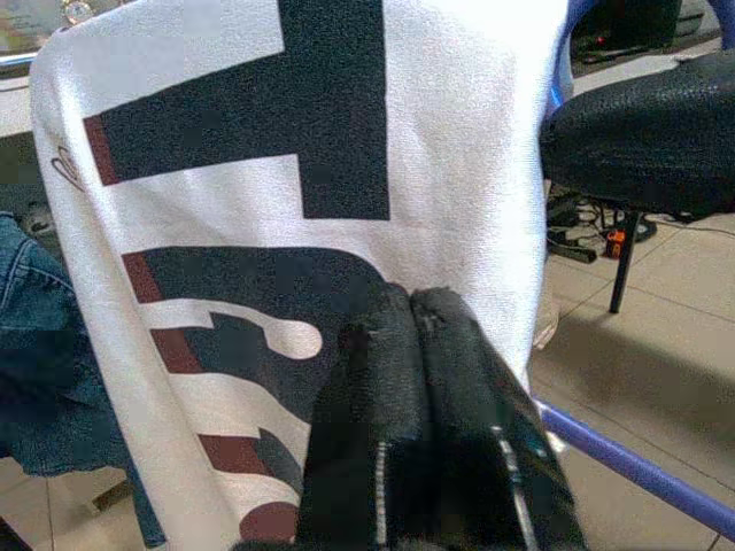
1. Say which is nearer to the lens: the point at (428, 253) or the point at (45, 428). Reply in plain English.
I'd say the point at (428, 253).
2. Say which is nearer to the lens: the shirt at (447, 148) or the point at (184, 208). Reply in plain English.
I'd say the shirt at (447, 148).
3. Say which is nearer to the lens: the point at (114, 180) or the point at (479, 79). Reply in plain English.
I'd say the point at (479, 79).
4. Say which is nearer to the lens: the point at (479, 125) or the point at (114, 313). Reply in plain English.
I'd say the point at (479, 125).
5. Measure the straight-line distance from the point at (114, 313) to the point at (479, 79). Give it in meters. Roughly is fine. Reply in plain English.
They're about 0.19m apart.
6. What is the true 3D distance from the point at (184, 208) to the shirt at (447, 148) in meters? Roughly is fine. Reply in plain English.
Best guess: 0.10m.
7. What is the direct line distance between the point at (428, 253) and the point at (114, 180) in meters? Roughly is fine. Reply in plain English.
The distance is about 0.12m.
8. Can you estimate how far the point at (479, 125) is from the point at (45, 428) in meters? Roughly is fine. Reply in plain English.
roughly 0.60m
